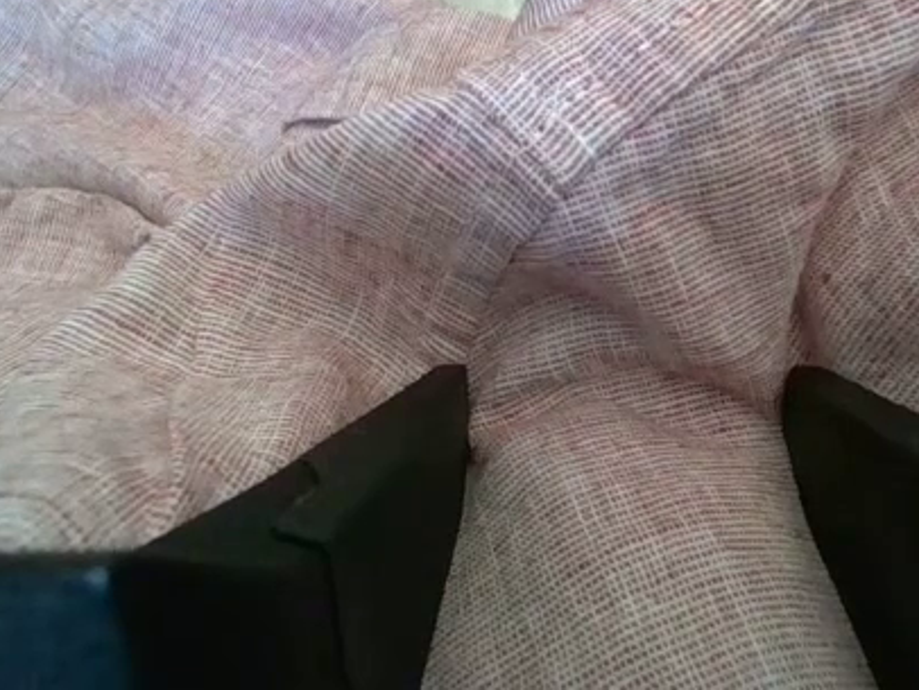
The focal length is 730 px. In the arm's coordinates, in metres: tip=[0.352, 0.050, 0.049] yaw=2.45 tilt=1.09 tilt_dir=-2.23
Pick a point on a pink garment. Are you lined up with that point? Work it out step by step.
Pink garment: at (634, 510)
Spot straight below the gripper: (637, 407)
Error right in the picture ≈ -0.001 m
Error up in the picture ≈ -0.019 m
Picture right, in the arm's axes = (cos(yaw), sin(yaw)) = (cos(2.45), sin(2.45)) = (-0.770, 0.638)
Picture up, in the arm's axes = (-sin(yaw), cos(yaw)) = (-0.638, -0.770)
Move = error right * picture right + error up * picture up = -0.001 * (-0.770, 0.638) + (-0.019) * (-0.638, -0.770) = (0.013, 0.014) m
New position = tip + move = (0.352, 0.050) + (0.013, 0.014) = (0.365, 0.064) m
Length of the move = sqrt(0.013^2 + 0.014^2) = 0.019 m
Lined up (within 0.02 m)? 0.019 < 0.02, so yes
